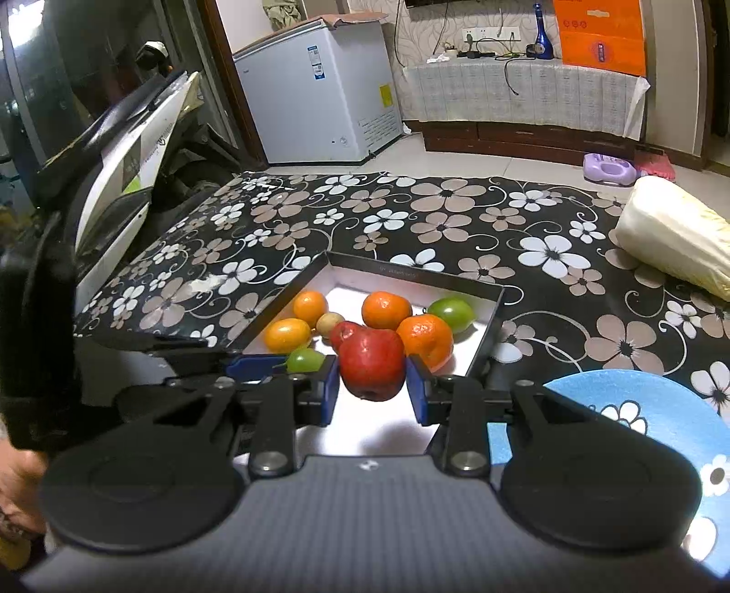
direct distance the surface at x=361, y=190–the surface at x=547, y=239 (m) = 0.290
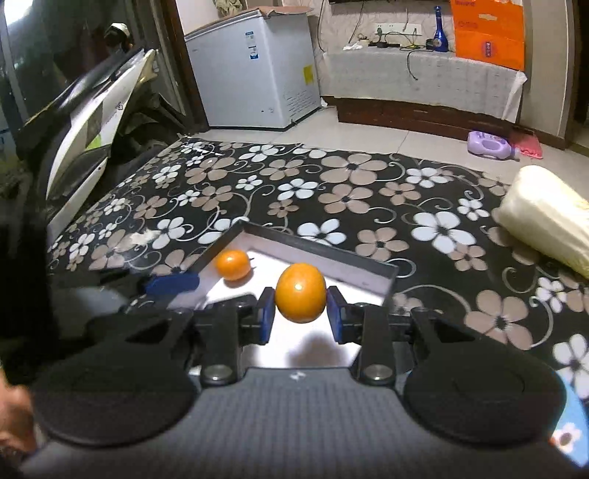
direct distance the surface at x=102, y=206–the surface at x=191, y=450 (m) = 0.627
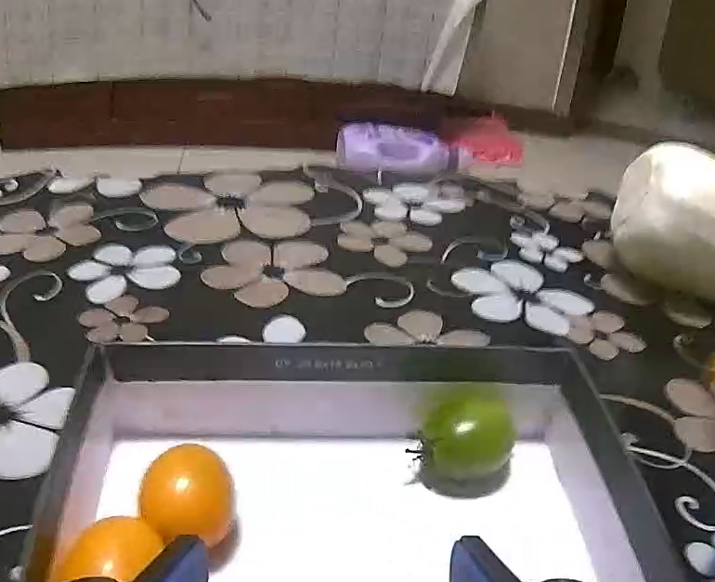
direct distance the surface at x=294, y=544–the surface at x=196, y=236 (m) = 0.220
